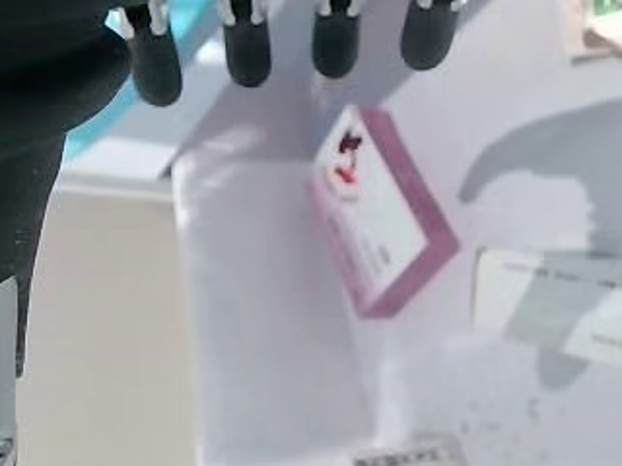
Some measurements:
How far away from the viewer does the pink box at (378, 212) sit? Tell me briefly.
Close to 341 mm.
Checking: how far is pixel (288, 445) from pixel (438, 280)? Tell me briefly.
approx 123 mm
What's the distance to pixel (477, 381) from the camera position? Tell me briefly.
About 302 mm.
